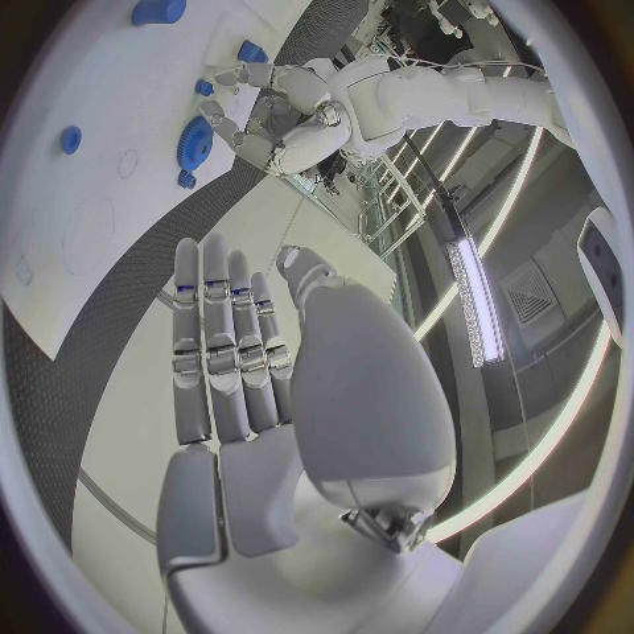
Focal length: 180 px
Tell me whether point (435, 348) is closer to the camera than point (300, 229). no
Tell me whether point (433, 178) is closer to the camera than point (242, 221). yes
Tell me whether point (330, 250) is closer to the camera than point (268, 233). no
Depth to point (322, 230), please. around 124.7 centimeters
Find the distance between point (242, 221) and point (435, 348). around 246.0 centimeters
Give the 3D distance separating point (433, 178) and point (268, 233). around 96.1 centimeters
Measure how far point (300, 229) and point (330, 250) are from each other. around 25.6 centimeters
